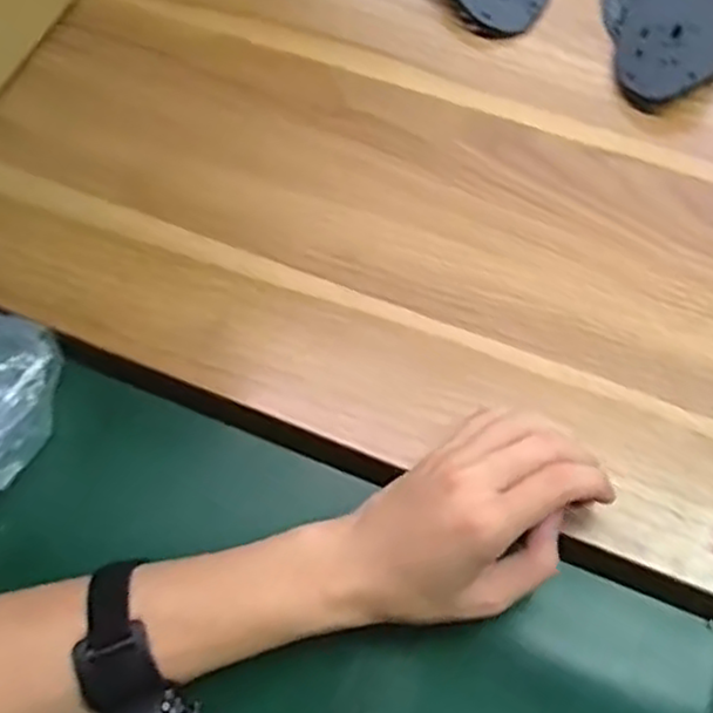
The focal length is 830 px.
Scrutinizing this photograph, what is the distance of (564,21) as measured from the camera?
572mm

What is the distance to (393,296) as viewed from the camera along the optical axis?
50.5cm

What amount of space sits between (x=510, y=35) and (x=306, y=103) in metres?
0.153

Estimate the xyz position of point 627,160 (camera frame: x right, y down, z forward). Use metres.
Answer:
(0.178, -0.128, 0.529)

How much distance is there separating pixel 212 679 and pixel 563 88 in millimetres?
427

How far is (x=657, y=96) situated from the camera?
21.14 inches

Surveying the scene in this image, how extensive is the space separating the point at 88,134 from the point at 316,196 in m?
0.163

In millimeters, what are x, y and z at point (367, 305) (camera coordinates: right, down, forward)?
(8, -31, 503)

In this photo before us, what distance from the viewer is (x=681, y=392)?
0.458 meters

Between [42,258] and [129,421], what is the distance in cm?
11.4

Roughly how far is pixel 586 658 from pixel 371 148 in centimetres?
34.2

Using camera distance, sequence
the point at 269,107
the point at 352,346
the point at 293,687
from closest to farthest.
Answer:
1. the point at 293,687
2. the point at 352,346
3. the point at 269,107

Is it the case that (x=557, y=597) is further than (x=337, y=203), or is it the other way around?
(x=337, y=203)

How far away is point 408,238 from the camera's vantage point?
522mm

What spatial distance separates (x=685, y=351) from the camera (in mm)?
472

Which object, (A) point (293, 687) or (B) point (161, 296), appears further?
(B) point (161, 296)

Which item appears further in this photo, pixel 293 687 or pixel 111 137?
pixel 111 137

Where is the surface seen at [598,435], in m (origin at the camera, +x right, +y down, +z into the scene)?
(0.133, 0.043, 0.445)

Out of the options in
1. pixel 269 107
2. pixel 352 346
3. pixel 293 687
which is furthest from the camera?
pixel 269 107

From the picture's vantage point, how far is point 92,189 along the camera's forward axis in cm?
56.3

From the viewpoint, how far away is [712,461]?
43.6cm

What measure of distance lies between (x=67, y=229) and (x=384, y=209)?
0.202 metres

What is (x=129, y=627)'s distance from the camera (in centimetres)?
41.1
